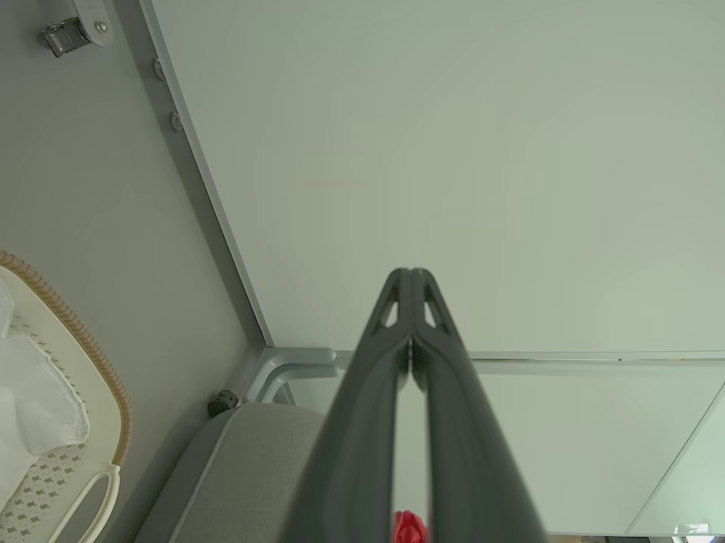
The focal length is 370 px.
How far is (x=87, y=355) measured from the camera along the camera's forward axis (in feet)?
1.41

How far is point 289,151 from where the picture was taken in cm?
72.6

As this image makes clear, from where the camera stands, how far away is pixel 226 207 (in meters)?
0.80

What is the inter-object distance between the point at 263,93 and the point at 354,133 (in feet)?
0.57

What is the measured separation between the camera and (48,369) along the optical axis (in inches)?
17.06

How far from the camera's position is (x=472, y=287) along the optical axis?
804 millimetres

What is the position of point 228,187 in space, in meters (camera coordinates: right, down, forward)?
(-0.269, -0.172, 0.781)

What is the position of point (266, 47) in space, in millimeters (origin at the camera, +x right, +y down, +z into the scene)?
(-160, -380, 641)

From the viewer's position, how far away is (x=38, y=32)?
547mm

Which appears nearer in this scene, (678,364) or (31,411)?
(31,411)

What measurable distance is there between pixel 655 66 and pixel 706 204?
27.8cm

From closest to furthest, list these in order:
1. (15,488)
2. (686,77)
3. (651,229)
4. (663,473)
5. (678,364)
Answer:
(15,488)
(686,77)
(651,229)
(678,364)
(663,473)

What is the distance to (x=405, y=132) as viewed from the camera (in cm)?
67.4

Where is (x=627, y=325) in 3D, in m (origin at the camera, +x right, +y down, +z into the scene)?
(0.613, 0.123, 0.775)

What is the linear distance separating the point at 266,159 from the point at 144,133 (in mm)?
236

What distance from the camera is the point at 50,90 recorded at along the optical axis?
564mm

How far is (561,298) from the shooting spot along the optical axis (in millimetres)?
772

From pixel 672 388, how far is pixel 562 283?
17.29 inches

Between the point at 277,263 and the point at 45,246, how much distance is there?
1.335 feet

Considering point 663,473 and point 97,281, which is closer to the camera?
point 97,281

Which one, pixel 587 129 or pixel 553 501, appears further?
pixel 553 501

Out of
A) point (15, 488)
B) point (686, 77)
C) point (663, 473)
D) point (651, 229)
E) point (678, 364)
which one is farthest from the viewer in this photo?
point (663, 473)

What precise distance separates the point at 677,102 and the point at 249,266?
0.88 m
